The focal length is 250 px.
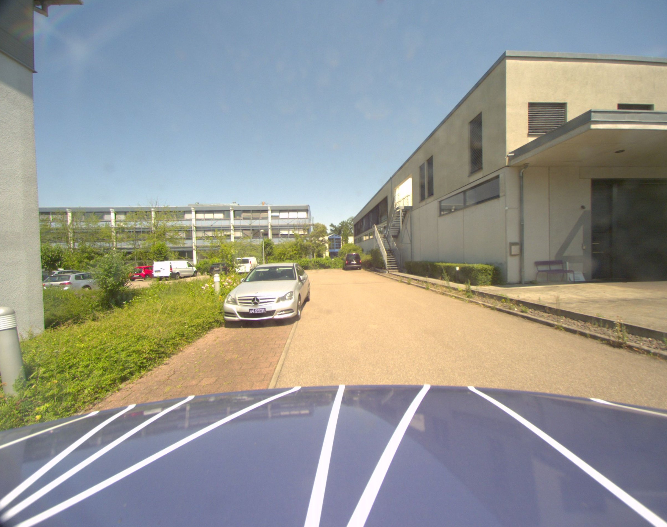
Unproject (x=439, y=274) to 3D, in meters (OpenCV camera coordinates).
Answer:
(5.55, 0.56, 12.93)

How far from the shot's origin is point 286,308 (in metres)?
5.82

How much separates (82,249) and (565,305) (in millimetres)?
43406

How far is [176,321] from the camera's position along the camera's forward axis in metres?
5.38

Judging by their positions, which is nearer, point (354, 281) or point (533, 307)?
point (533, 307)

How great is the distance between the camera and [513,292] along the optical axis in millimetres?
8881

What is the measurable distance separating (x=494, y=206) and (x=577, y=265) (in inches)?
158

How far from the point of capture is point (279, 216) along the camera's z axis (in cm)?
4180

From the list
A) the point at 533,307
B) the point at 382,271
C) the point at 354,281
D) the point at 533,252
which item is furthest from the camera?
the point at 382,271

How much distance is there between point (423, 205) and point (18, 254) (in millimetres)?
18330

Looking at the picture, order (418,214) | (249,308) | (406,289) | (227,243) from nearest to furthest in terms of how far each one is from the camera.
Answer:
(249,308) < (406,289) < (418,214) < (227,243)

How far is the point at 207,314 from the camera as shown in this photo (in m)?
6.30

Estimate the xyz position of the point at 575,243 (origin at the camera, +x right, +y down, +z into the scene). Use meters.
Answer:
(9.82, -0.80, 9.85)

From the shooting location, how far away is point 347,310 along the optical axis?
7934 millimetres

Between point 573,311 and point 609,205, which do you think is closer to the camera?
point 573,311

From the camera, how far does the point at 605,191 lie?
401 inches

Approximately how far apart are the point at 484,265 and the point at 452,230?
131 inches

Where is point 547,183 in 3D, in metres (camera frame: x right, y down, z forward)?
(8.56, -3.20, 9.70)

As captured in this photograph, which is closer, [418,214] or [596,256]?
[596,256]

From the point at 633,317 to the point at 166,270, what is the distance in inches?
1162

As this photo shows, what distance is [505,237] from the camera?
9.83 meters

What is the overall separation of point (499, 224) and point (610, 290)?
4.04 meters

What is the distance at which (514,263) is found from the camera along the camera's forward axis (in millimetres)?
9758
